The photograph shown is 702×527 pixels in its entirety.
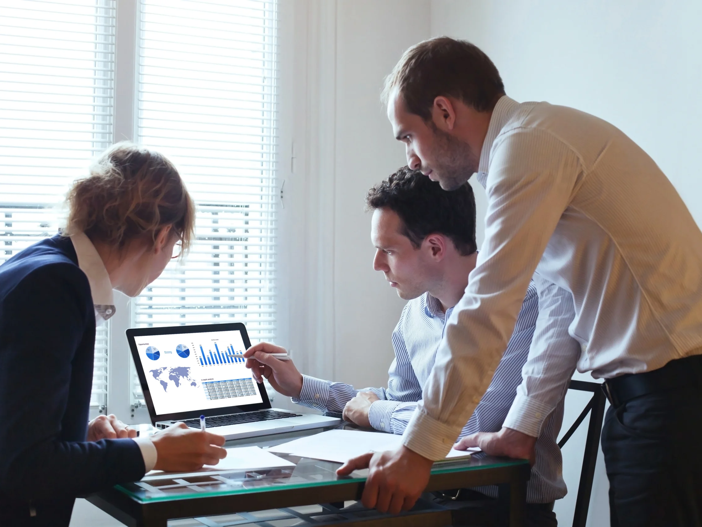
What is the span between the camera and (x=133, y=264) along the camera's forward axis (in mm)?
1353

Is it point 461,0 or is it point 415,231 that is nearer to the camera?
point 415,231

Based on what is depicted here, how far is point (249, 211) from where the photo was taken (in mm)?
2975

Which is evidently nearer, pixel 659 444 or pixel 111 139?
pixel 659 444

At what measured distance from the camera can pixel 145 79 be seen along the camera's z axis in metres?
2.82

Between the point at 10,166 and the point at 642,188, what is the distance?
226cm

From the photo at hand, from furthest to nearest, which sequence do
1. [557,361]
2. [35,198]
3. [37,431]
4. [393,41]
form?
[393,41] > [35,198] > [557,361] > [37,431]

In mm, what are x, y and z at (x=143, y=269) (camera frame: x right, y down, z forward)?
(-414, 13, 1379)

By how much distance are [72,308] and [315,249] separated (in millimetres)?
1964

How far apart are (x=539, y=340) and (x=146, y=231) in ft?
2.76

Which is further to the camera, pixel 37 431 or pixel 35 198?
pixel 35 198

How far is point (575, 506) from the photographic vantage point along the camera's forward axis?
218cm

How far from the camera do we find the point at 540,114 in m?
1.28

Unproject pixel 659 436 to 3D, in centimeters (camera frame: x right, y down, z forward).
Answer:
(53, 30, 119)

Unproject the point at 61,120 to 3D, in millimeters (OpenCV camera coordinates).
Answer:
(-1118, -552, 2667)

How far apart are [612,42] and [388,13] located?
4.02ft

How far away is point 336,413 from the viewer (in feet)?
6.61

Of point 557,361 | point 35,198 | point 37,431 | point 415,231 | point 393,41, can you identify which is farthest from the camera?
point 393,41

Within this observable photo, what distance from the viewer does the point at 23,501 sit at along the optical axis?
1.12 m

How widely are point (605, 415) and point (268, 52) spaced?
2235 mm

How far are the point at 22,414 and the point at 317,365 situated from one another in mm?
2010

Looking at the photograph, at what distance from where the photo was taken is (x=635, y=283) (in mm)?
1232

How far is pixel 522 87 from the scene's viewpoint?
8.61ft
